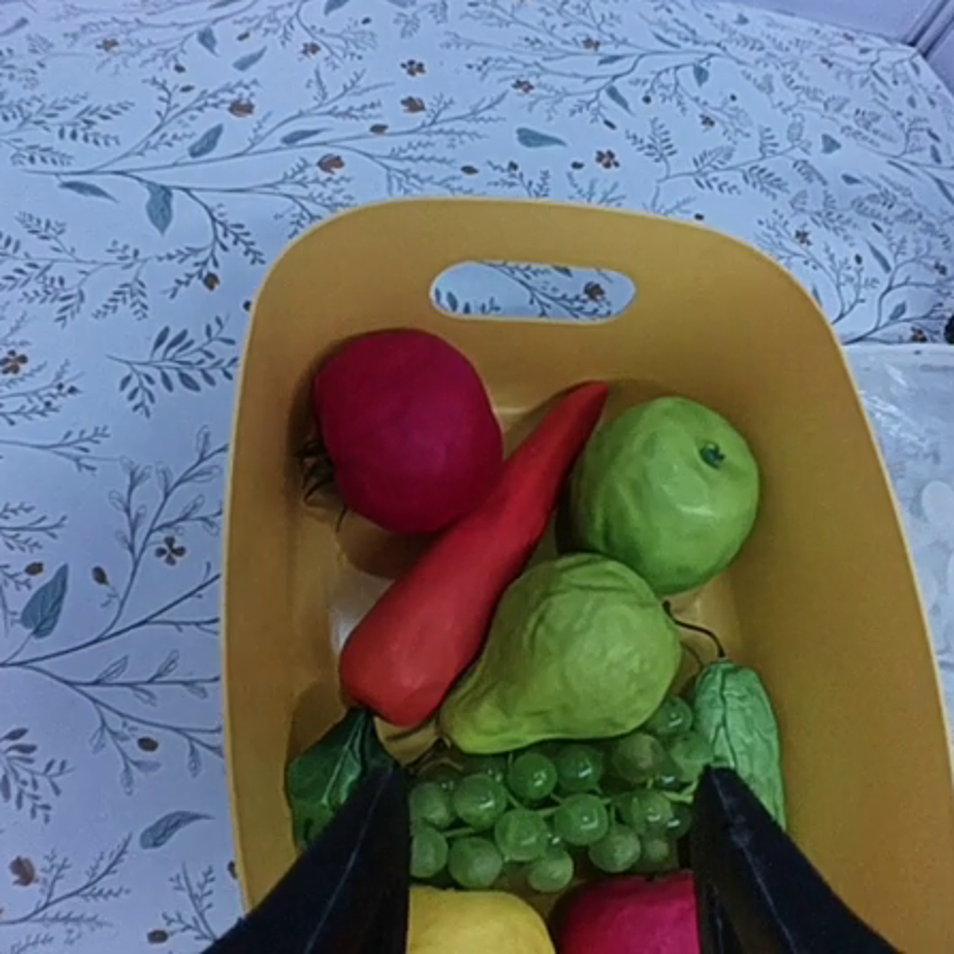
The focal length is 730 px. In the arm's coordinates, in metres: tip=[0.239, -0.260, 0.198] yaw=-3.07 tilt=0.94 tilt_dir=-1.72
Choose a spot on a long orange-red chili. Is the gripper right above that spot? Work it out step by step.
Long orange-red chili: pixel (472, 568)
Where the gripper would land: (409, 778)
Error right in the picture ≈ 0.015 m
Error up in the picture ≈ 0.078 m
Picture right, in the arm's axes = (cos(yaw), sin(yaw)) = (cos(-3.07), sin(-3.07)) = (-0.997, -0.072)
Picture up, in the arm's axes = (-sin(yaw), cos(yaw)) = (0.072, -0.997)
Move = error right × picture right + error up × picture up = 0.015 × (-0.997, -0.072) + 0.078 × (0.072, -0.997) = (-0.009, -0.079) m
New position = tip + move = (0.239, -0.260) + (-0.009, -0.079) = (0.230, -0.339) m
Distance to move = √((-0.009)² + (-0.079)²) = 0.080 m
Lined up (within 0.02 m)? 0.080 ≥ 0.02, so no
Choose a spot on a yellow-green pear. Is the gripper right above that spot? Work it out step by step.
Yellow-green pear: pixel (564, 656)
Where the gripper would land: (409, 778)
Error right in the picture ≈ 0.040 m
Error up in the picture ≈ 0.042 m
Picture right, in the arm's axes = (cos(yaw), sin(yaw)) = (cos(-3.07), sin(-3.07)) = (-0.997, -0.072)
Picture up, in the arm's axes = (-sin(yaw), cos(yaw)) = (0.072, -0.997)
Move = error right × picture right + error up × picture up = 0.040 × (-0.997, -0.072) + 0.042 × (0.072, -0.997) = (-0.037, -0.045) m
New position = tip + move = (0.239, -0.260) + (-0.037, -0.045) = (0.202, -0.305) m
Distance to move = √((-0.037)² + (-0.045)²) = 0.058 m
Lined up (within 0.02 m)? 0.058 ≥ 0.02, so no
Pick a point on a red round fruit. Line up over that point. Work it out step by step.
Red round fruit: pixel (408, 427)
Where the gripper would land: (409, 778)
Error right in the picture ≈ -0.016 m
Error up in the picture ≈ 0.113 m
Picture right, in the arm's axes = (cos(yaw), sin(yaw)) = (cos(-3.07), sin(-3.07)) = (-0.997, -0.072)
Picture up, in the arm's axes = (-sin(yaw), cos(yaw)) = (0.072, -0.997)
Move = error right × picture right + error up × picture up = -0.016 × (-0.997, -0.072) + 0.113 × (0.072, -0.997) = (0.024, -0.112) m
New position = tip + move = (0.239, -0.260) + (0.024, -0.112) = (0.263, -0.372) m
Distance to move = √(0.024² + (-0.112)²) = 0.115 m
Lined up before moving (within 0.02 m)? 0.115 ≥ 0.02, so no
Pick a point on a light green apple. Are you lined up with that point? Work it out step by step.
Light green apple: pixel (666, 491)
Where the gripper would land: (409, 778)
Error right in the picture ≈ 0.079 m
Error up in the picture ≈ 0.103 m
Picture right, in the arm's axes = (cos(yaw), sin(yaw)) = (cos(-3.07), sin(-3.07)) = (-0.997, -0.072)
Picture up, in the arm's axes = (-sin(yaw), cos(yaw)) = (0.072, -0.997)
Move = error right × picture right + error up × picture up = 0.079 × (-0.997, -0.072) + 0.103 × (0.072, -0.997) = (-0.071, -0.108) m
New position = tip + move = (0.239, -0.260) + (-0.071, -0.108) = (0.168, -0.368) m
Distance to move = √((-0.071)² + (-0.108)²) = 0.129 m
Lined up (within 0.02 m)? 0.129 ≥ 0.02, so no
